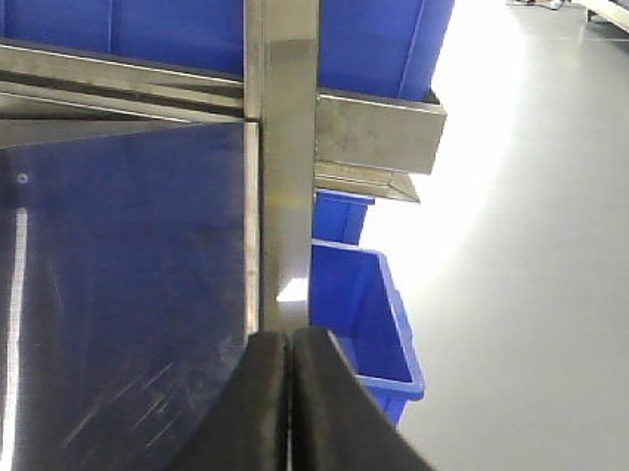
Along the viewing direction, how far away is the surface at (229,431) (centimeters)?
8.6 cm
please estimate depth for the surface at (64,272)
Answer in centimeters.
42.3 cm
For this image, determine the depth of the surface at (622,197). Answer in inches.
91.7 in
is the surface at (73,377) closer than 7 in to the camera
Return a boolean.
false
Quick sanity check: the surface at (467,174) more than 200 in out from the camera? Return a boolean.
false
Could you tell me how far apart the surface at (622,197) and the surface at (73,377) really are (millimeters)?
2265 mm
